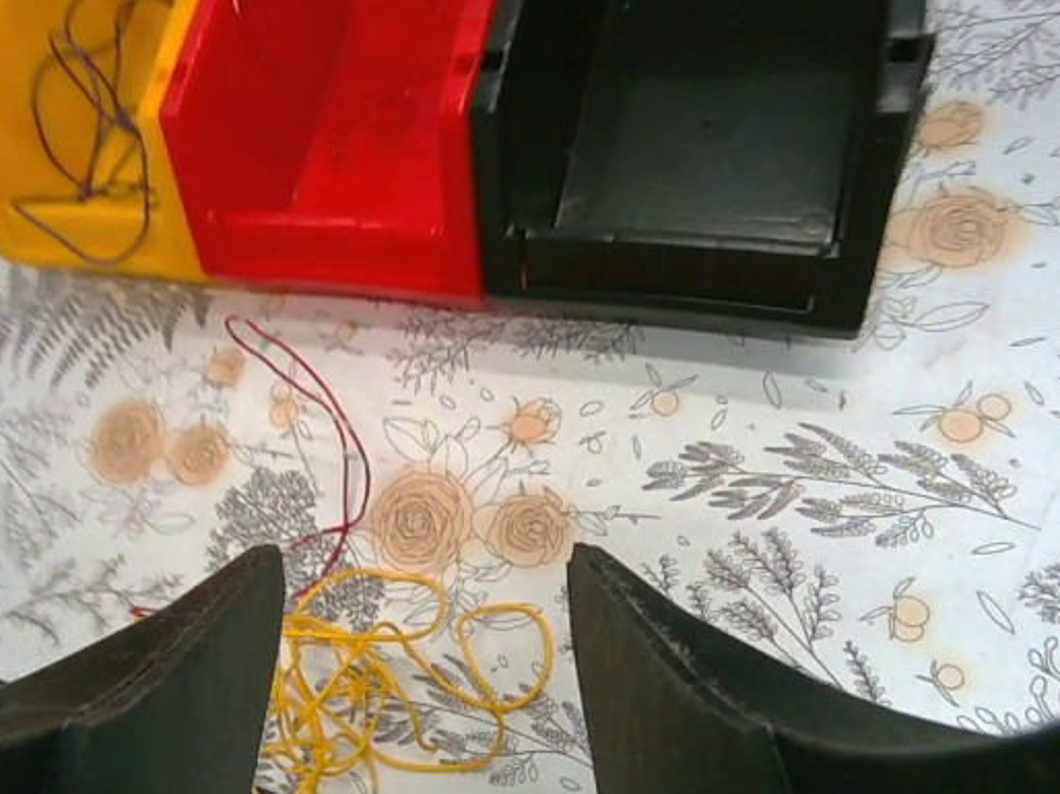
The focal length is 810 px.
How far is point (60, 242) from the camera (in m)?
0.349
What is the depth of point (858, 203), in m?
0.218
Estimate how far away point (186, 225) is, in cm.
31.8
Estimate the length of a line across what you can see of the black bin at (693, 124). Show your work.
True span ≈ 11.8 cm
Edges: (475, 147), (906, 147)
Span in the image = 906 − 475 = 431 px
